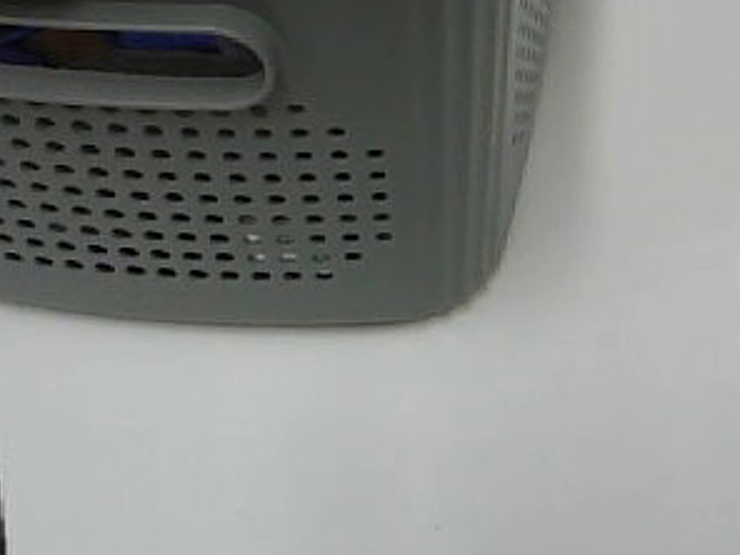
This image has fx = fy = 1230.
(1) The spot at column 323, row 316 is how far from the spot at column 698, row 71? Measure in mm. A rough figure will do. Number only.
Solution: 198
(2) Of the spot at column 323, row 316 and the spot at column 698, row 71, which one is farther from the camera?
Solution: spot at column 698, row 71
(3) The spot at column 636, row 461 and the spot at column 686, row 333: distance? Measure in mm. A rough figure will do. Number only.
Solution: 54
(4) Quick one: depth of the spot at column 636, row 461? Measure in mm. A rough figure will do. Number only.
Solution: 399
